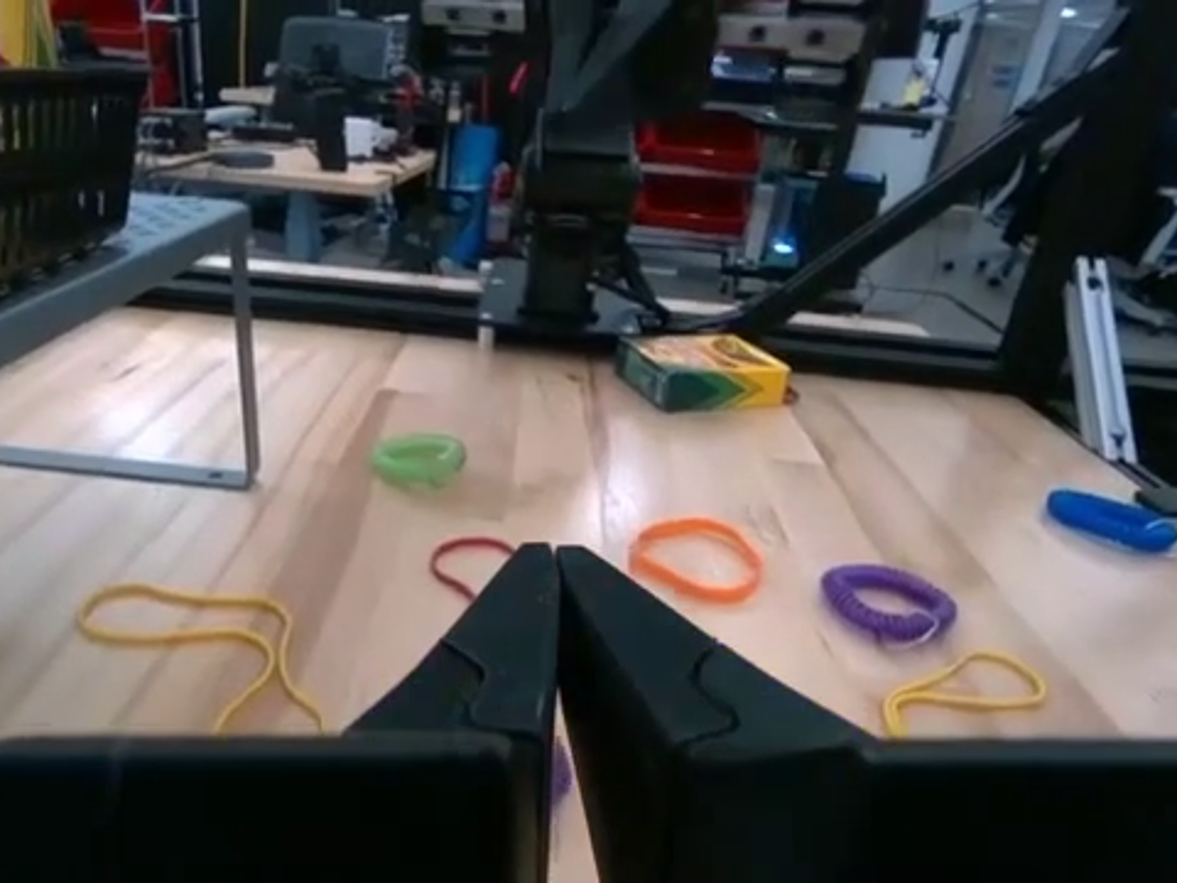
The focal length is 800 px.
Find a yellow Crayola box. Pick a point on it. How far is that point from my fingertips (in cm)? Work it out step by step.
Where the fingertips would meet: at (558, 588), depth ≈ 11.0 cm
Yellow Crayola box: at (704, 371), depth ≈ 52.4 cm
Ahead = object depth - fingertip depth = 52.4 - 11.0 = 41.4 cm
Right of the fingertips ≈ 13.5 cm
Down from the fingertips ≈ -7.0 cm
Total distance = sqrt(ahead^2 + right^2 + down^2) = sqrt(41.4^2 + 13.5^2 + (-7.0)^2) = 44.1 cm
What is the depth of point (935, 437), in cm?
51.8
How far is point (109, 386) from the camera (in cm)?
49.7
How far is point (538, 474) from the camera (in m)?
0.433
